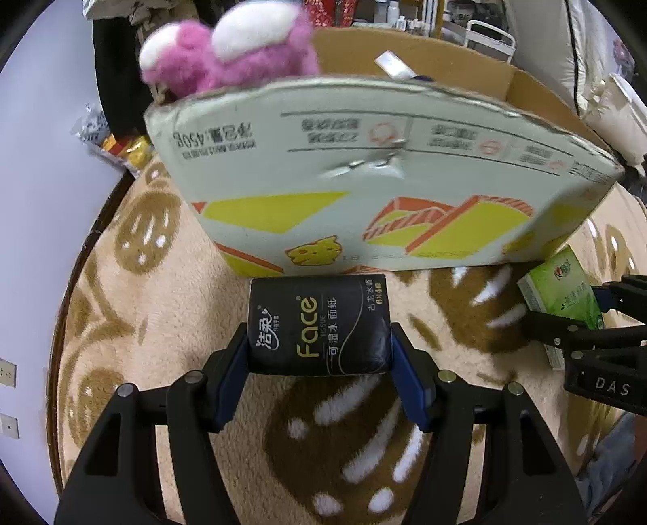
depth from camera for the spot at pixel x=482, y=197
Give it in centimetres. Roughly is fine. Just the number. 9
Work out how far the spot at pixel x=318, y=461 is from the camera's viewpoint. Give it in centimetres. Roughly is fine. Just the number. 10
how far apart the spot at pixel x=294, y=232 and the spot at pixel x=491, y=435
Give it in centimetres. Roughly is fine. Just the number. 11
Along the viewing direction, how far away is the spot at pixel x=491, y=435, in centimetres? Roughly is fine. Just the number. 5
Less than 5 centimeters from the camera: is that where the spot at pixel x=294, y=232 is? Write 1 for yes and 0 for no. 0
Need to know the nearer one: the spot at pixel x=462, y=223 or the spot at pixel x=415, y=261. spot at pixel x=462, y=223
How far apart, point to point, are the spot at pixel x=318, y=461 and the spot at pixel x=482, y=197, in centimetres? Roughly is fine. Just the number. 15
